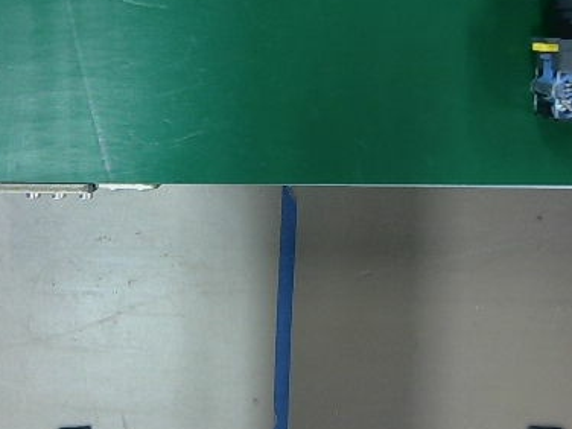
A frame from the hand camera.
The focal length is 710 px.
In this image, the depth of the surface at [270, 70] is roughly 14 inches.
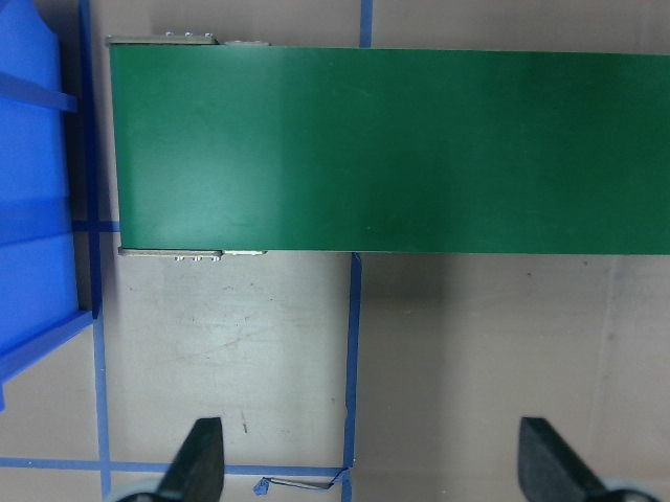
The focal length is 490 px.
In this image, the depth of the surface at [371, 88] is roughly 14 inches.
